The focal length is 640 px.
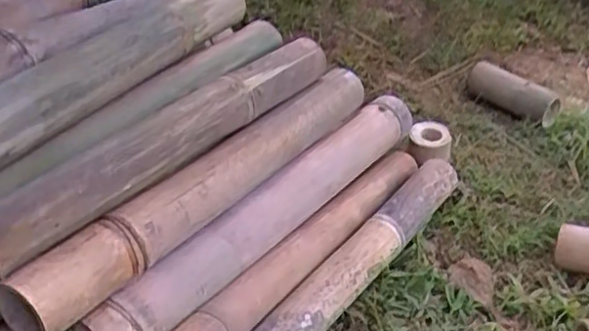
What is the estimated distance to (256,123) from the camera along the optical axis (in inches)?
33.62

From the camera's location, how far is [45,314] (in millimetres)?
594

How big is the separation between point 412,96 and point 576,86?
0.420 metres

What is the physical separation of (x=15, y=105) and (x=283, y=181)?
0.341 m

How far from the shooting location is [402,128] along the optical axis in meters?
1.023

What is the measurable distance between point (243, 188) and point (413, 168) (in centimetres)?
34.2

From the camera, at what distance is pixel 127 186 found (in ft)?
2.272

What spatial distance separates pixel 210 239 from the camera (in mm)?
748

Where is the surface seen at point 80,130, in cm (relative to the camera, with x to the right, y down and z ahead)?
(-24.7, -4.1, 73.9)

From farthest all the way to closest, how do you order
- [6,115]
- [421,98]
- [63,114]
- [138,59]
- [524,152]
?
1. [421,98]
2. [524,152]
3. [138,59]
4. [63,114]
5. [6,115]

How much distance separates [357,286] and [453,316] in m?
0.133

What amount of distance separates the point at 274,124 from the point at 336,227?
162 millimetres

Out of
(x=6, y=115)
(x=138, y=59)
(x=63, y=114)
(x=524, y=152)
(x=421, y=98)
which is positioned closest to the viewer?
(x=6, y=115)

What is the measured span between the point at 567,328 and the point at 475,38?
0.958m

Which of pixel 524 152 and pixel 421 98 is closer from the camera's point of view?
pixel 524 152

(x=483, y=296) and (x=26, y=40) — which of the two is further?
(x=483, y=296)

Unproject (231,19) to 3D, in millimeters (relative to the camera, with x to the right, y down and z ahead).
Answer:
(-96, -222, 970)

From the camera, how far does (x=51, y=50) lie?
828 millimetres

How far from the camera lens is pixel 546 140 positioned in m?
1.181

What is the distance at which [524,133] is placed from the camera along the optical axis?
1206mm

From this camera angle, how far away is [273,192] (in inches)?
32.69

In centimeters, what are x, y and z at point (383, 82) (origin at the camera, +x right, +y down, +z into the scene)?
(18.7, -17.5, 135.0)

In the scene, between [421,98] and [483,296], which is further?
[421,98]
